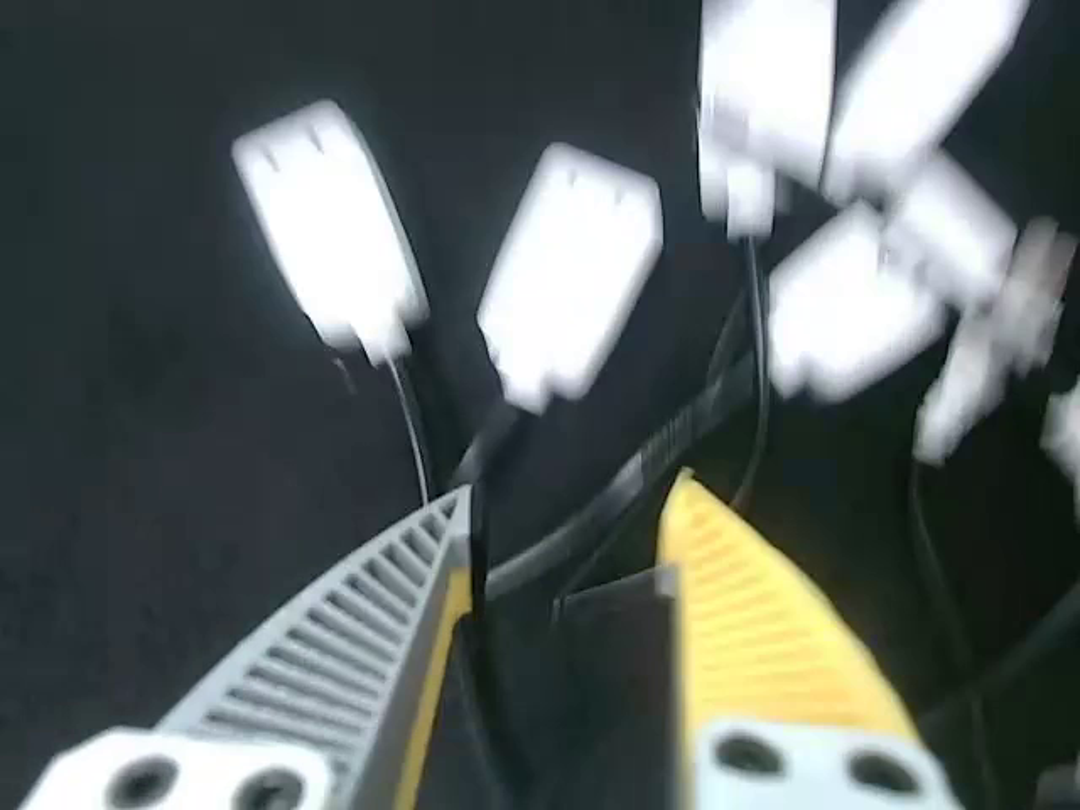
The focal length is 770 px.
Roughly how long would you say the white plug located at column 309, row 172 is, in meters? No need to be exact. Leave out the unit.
0.07

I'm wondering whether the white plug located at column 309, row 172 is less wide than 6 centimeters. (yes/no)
Yes.

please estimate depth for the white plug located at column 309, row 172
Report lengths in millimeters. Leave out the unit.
210

